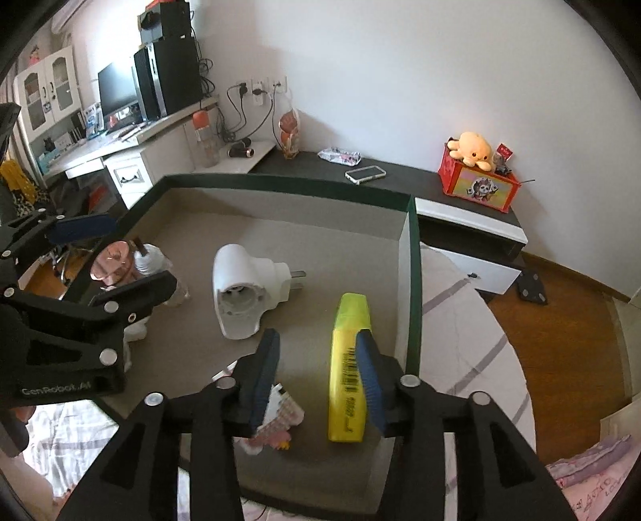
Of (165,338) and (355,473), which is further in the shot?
(165,338)

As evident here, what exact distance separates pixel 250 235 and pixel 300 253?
0.057m

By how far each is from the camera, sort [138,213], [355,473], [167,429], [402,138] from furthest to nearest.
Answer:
[402,138], [138,213], [355,473], [167,429]

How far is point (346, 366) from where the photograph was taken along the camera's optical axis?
14.6cm

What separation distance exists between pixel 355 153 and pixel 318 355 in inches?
41.79

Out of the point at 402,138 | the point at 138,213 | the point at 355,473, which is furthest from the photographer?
the point at 402,138

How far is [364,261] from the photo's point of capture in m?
0.219

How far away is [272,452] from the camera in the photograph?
12.1cm

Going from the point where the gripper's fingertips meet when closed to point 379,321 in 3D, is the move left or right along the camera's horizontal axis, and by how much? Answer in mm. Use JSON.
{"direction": "right", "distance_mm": 48}

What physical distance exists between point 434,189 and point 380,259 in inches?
33.53

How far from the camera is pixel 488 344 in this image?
0.162 m

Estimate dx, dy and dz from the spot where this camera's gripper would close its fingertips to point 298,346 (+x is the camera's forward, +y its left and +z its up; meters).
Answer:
(0.039, 0.013, -0.014)

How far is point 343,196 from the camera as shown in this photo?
0.216 metres

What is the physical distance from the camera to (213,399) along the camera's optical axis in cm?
6.7

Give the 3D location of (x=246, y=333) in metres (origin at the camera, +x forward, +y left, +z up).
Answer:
(0.169, 0.049, -0.042)

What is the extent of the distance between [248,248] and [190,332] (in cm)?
9.7

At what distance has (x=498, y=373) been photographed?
0.145 meters

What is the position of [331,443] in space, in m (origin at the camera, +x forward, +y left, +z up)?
(0.126, -0.010, -0.103)

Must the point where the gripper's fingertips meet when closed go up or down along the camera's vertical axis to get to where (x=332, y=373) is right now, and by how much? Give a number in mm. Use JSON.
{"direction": "down", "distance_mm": 25}

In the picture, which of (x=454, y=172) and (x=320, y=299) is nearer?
(x=320, y=299)

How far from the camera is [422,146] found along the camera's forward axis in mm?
923

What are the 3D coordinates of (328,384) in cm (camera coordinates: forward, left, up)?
(15.0, -0.9, -7.2)

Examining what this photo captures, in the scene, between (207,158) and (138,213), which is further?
(207,158)

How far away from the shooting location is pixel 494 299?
1.008 meters

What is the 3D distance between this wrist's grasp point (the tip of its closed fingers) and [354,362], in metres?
0.035

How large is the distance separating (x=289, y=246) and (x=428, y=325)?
0.463 ft

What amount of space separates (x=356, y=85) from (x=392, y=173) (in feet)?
1.368
